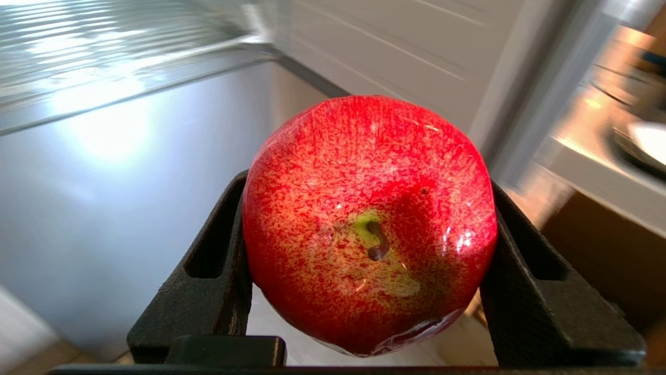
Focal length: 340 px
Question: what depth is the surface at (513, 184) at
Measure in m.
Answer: Looks like 0.389 meters.

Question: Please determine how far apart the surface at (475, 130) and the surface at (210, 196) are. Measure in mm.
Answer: It's about 674 millimeters.

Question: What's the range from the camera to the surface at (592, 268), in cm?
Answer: Maybe 110.9 centimeters.

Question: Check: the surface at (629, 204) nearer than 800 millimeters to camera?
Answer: yes

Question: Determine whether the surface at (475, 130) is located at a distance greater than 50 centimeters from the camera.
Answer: no

